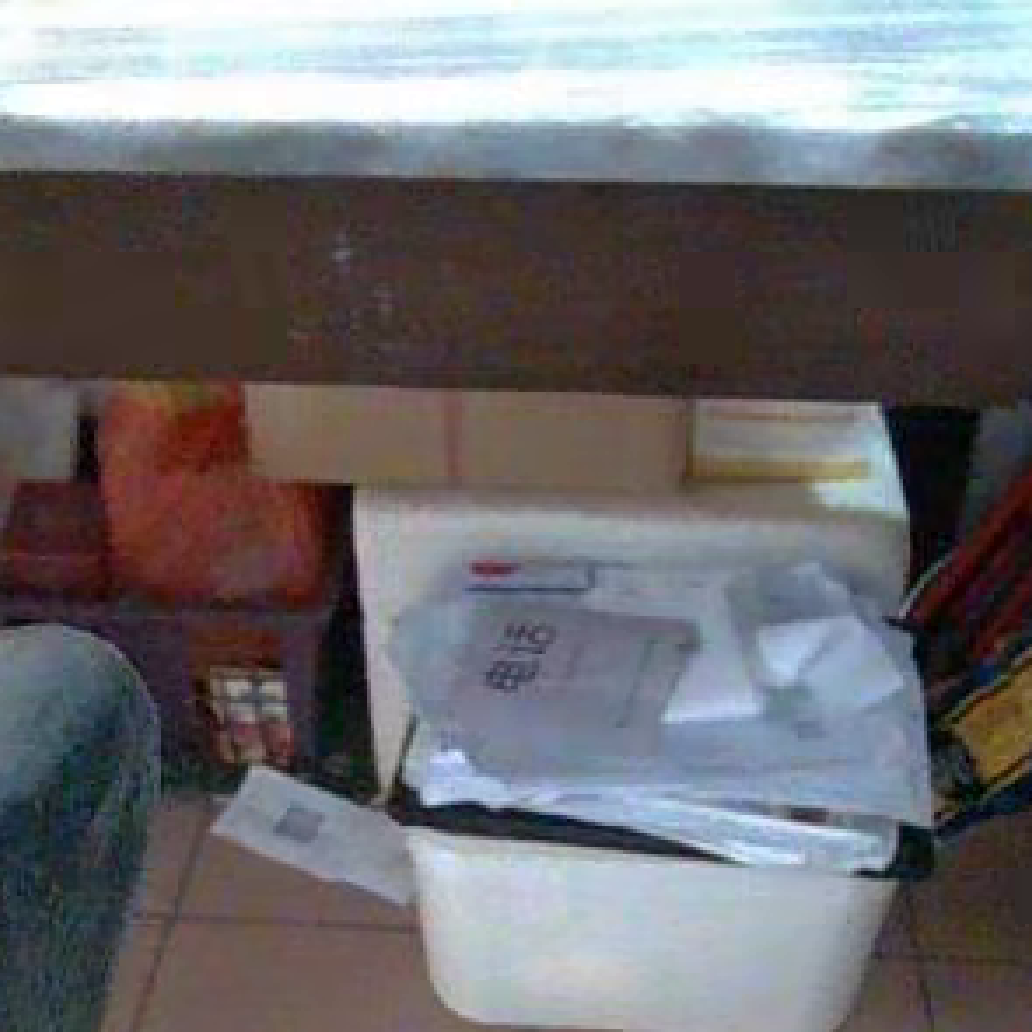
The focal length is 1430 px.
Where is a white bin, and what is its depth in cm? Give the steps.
Location: (547, 939)
Edge pixels: (422, 922), (861, 969)
Size in the image = √((861 − 422)² + (969 − 922)²) = 442 px
Actual size ≈ 28.0 cm
Distance from the camera = focal length × actual size ÷ size in the image = 1430 × 28.0 ÷ 442 = 90.6 cm
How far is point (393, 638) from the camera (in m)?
0.913
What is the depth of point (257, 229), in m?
0.402
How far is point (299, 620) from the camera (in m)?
1.069
